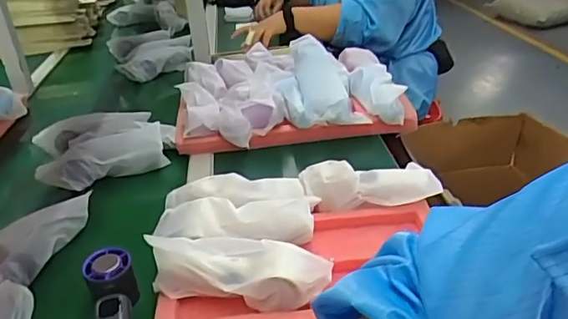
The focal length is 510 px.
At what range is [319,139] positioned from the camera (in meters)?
0.914

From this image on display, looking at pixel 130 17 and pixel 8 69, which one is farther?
pixel 130 17

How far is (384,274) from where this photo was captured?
0.444 m

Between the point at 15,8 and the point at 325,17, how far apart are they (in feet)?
2.915

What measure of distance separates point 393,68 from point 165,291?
1120 mm

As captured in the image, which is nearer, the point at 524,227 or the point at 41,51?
the point at 524,227

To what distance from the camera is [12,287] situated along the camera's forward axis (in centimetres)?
56.9

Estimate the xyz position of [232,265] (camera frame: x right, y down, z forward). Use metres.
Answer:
(-0.054, 0.113, 0.538)

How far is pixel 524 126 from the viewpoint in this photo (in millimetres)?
1503

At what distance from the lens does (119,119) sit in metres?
0.922

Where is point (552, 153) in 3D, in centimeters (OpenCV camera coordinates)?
(80.9, -1.9, 152.9)

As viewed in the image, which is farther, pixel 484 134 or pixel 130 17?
pixel 130 17

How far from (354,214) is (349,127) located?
0.273 m

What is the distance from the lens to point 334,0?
1490 mm

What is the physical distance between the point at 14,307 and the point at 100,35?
141.2 centimetres

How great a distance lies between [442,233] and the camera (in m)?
0.388

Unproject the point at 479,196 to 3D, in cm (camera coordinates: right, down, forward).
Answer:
(63.5, 12.1, 165.3)

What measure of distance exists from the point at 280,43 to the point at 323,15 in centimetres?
18.2

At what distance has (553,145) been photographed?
4.992 feet

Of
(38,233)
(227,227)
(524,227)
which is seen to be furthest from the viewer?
(38,233)

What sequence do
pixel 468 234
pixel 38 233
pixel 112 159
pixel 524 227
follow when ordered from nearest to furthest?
1. pixel 524 227
2. pixel 468 234
3. pixel 38 233
4. pixel 112 159

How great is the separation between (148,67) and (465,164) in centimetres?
100.3

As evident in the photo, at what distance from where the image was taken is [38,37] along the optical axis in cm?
150.6
